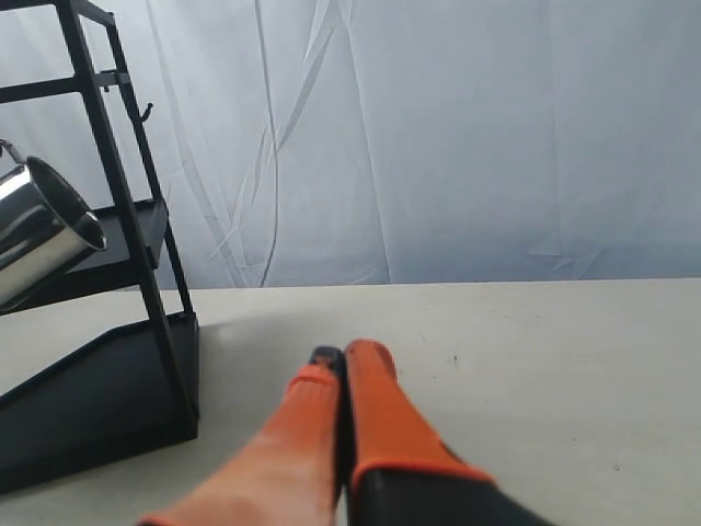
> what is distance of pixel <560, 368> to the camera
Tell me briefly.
The range from the camera to pixel <560, 368> is 50 cm.
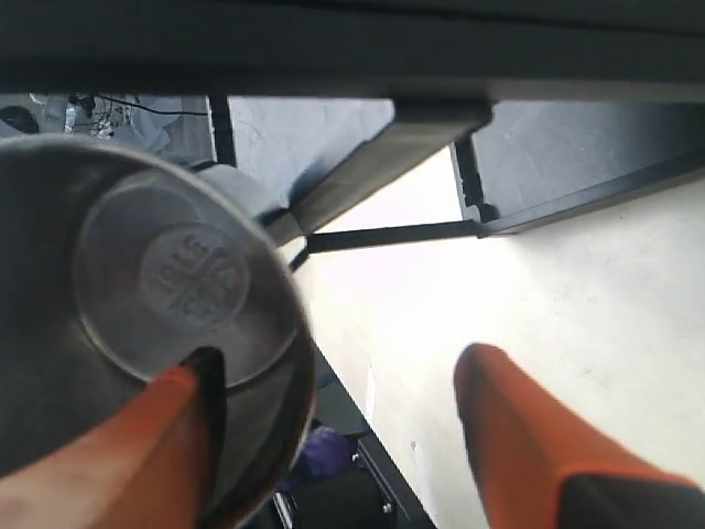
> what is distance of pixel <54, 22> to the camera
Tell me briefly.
The range from the camera to pixel <54, 22> is 8 cm.
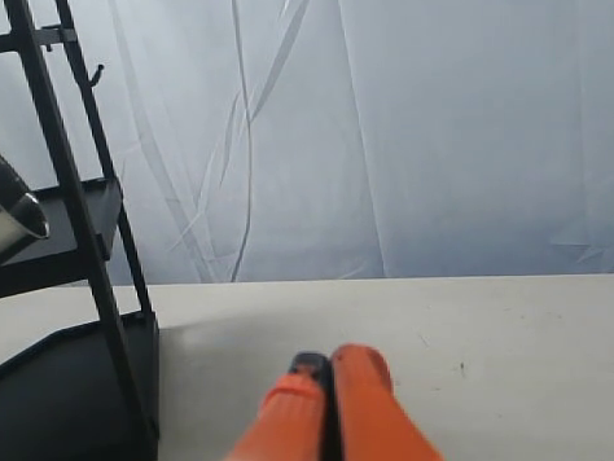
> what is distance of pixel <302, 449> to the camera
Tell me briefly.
The range from the camera to pixel <302, 449> is 8 cm.
